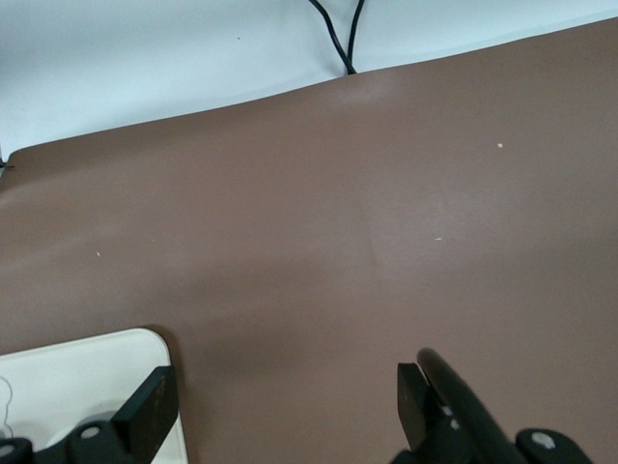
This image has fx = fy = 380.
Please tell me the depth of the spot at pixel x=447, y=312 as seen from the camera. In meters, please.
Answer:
0.406 m
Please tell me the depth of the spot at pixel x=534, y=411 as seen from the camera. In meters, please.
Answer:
0.395 m
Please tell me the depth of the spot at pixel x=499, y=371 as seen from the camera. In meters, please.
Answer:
0.399 m
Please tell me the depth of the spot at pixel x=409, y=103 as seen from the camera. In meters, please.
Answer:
0.425 m
